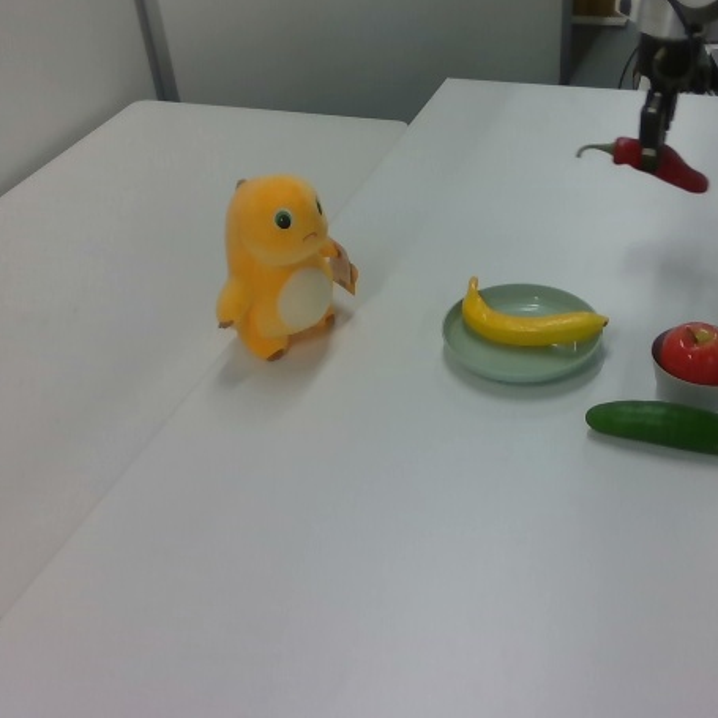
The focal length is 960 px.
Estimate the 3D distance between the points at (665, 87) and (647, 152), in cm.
9.1
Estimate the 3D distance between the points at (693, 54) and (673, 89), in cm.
6.5
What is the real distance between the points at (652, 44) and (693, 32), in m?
0.05
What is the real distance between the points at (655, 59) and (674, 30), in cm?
4.3
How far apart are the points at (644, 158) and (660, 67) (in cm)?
12.4
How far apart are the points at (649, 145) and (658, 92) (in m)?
0.07
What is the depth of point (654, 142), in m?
1.22
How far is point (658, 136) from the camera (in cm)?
120.8
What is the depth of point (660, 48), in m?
1.17
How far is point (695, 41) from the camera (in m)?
1.18
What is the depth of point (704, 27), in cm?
115.5
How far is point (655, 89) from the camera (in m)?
1.20
